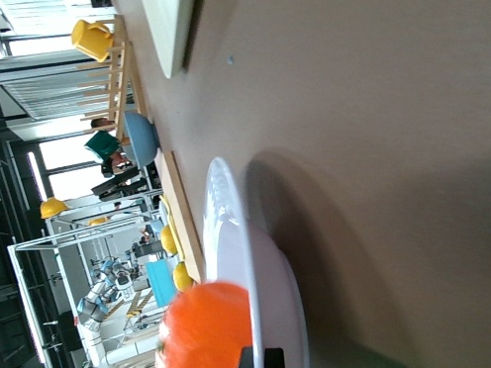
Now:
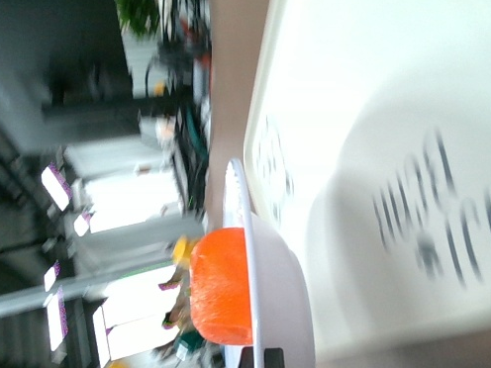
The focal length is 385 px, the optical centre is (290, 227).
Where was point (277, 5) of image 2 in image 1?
out of view
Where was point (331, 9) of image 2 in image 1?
out of view
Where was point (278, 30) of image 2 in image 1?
out of view
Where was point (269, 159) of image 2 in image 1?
out of view
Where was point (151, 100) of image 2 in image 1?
out of view
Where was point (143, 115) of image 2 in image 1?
out of view
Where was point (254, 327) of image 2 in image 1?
moved
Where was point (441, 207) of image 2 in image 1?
out of view
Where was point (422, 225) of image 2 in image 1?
out of view
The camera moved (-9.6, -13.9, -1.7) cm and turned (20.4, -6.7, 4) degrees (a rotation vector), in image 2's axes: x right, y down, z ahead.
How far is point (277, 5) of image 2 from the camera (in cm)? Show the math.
Match in image 1: out of view, so can't triangulate
Depth by eye ≈ 29.7 cm
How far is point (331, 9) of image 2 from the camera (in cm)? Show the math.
Match in image 1: out of view, so can't triangulate
Depth by eye ≈ 24.1 cm
